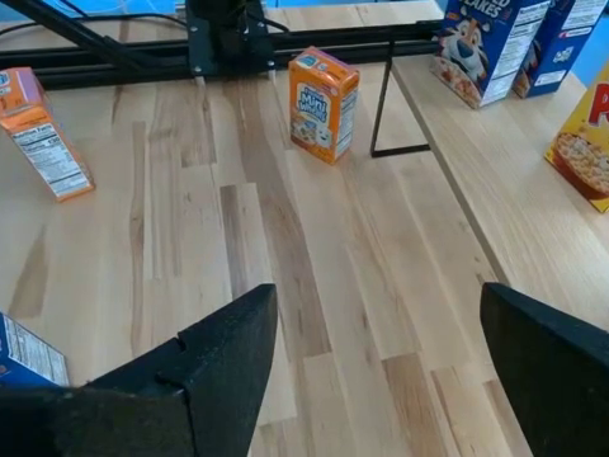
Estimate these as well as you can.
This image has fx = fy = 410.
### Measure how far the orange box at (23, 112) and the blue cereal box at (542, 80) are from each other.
~49.8 cm.

